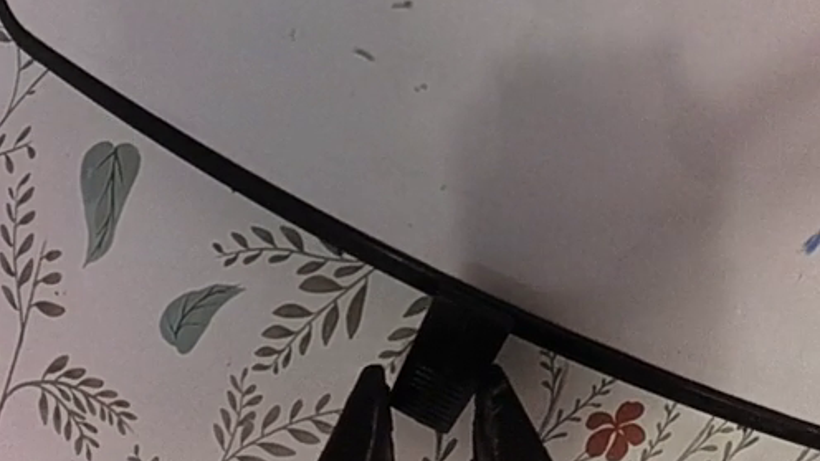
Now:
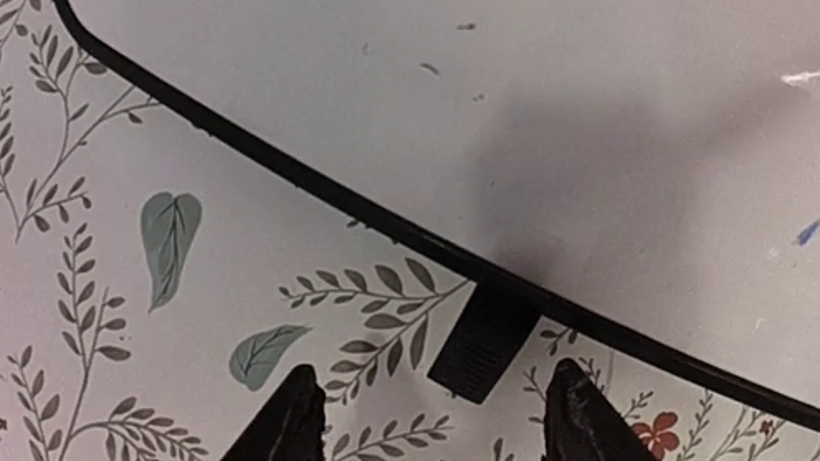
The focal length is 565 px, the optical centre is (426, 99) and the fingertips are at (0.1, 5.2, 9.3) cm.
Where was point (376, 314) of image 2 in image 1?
[311, 276]
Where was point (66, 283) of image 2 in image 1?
[8, 235]
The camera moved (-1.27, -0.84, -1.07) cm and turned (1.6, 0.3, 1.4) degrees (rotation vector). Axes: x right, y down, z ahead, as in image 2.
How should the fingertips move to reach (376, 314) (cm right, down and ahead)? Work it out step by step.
In image 1: (311, 276)
Lens distortion: small
Without the rotation = (311, 276) rotated by (-1.6, -0.3, -1.4) degrees = (311, 297)
Disparity in x = 311 - 376 = -65 px
Pixels from centre = 311 - 426 = -115 px
Depth = (focal length · move right - pixels from centre · move ahead) / disparity = (565 · (-1.27) - (-115) · (-1.07)) / (-65) = (-717.55 - 123.05) / (-65) = -840.6 / (-65) = 12.9 cm
Right of the camera ≈ -1.2 cm
Down from the camera ≈ 5.2 cm
From the fingertips = (right, down, depth) - fingertips = (-1.2, 5.2, 12.9) - (0.1, 5.2, 9.3) = (-1.3, 0.0, 3.6) cm
If I closed now, would that point be between the fingertips? no
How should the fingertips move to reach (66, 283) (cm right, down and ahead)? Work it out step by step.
In image 1: (8, 235)
Lens distortion: too large to triangulate
Depth by eye ≈ 13.1 cm
Right of the camera ≈ -10.1 cm
Down from the camera ≈ 5.2 cm
From the fingertips = (right, down, depth) - fingertips = (-10.1, 5.2, 13.1) - (0.1, 5.2, 9.3) = (-10.2, 0.0, 3.8) cm
If I closed now, would that point be between the fingertips? no
